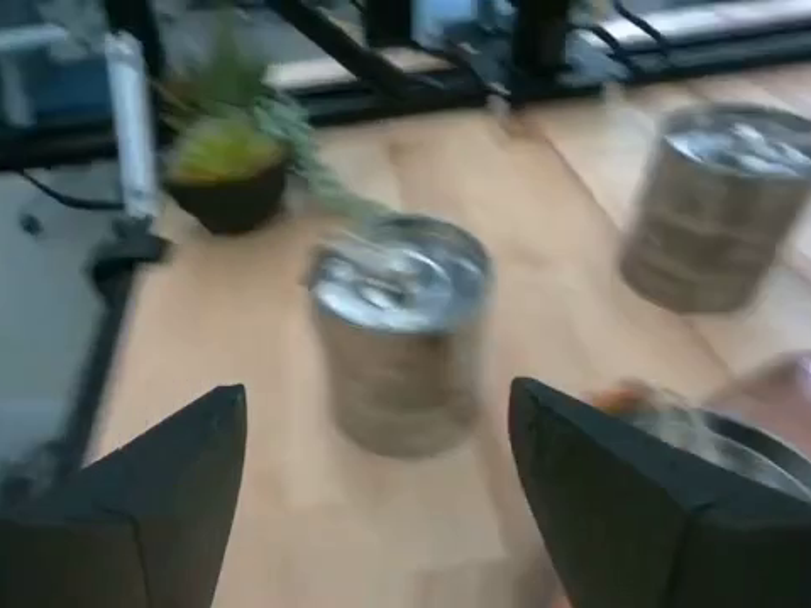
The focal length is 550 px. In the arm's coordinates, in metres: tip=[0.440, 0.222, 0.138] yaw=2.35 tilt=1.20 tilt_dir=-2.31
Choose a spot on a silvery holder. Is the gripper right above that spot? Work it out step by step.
Silvery holder: pixel (402, 331)
Spot straight below the gripper: below the image
Offset right in the image ≈ 0.008 m
Offset up in the image ≈ 0.081 m
Image right, in the arm's axes = (cos(yaw), sin(yaw)) = (cos(2.35), sin(2.35)) = (-0.703, 0.711)
Image up, in the arm's axes = (-sin(yaw), cos(yaw)) = (-0.711, -0.703)
Move = offset right × image right + offset up × image up = 0.008 × (-0.703, 0.711) + 0.081 × (-0.711, -0.703) = (-0.063, -0.051) m
Target = tip + move = (0.440, 0.222) + (-0.063, -0.051) = (0.377, 0.171) m
Length of the move = √((-0.063)² + (-0.051)²) = 0.081 m
Lined up (within 0.02 m)? 0.081 ≥ 0.02, so no
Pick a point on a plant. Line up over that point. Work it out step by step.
Plant: pixel (229, 161)
Spot straight below the gripper: below the image
Offset right in the image ≈ -0.089 m
Offset up in the image ≈ 0.267 m
Image right, in the arm's axes = (cos(yaw), sin(yaw)) = (cos(2.35), sin(2.35)) = (-0.703, 0.711)
Image up, in the arm's axes = (-sin(yaw), cos(yaw)) = (-0.711, -0.703)
Move = offset right × image right + offset up × image up = -0.089 × (-0.703, 0.711) + 0.267 × (-0.711, -0.703) = (-0.127, -0.251) m
Target = tip + move = (0.440, 0.222) + (-0.127, -0.251) = (0.313, -0.029) m
Length of the move = √((-0.127)² + (-0.251)²) = 0.281 m
Lined up before the move (within 0.02 m)? 0.281 ≥ 0.02, so no
